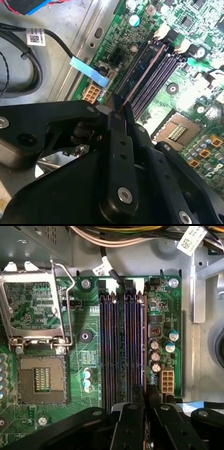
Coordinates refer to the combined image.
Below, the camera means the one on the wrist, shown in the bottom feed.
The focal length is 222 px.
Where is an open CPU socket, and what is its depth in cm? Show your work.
Pixel: (42, 379)
Edges: (18, 380), (65, 380)
Size in the image = 65 - 18 = 47 px
Real size ~ 3.9 cm
Depth = focal length * real size / size in the image = 222 * 3.9 / 47 = 18.4 cm
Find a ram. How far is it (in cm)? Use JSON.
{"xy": [144, 348], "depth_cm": 17.4}
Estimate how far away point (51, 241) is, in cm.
13.9
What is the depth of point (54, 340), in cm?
18.1
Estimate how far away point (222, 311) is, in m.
0.197
